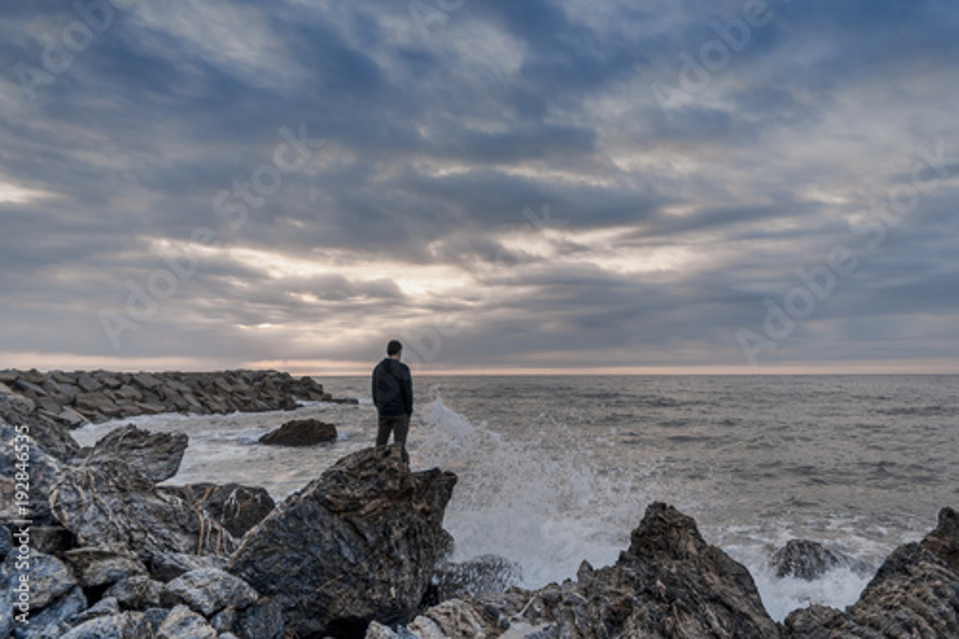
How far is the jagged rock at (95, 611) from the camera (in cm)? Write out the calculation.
Opposite edges: (70, 620), (119, 605)
Physical span ≈ 38.3 cm
Span in the image = √((119 − 70)² + (620 − 605)²) = 51 px
Focal length ≈ 550 px
Distance from the camera = focal length × physical span ÷ span in the image = 550 × 38.3 ÷ 51 = 413.0 cm
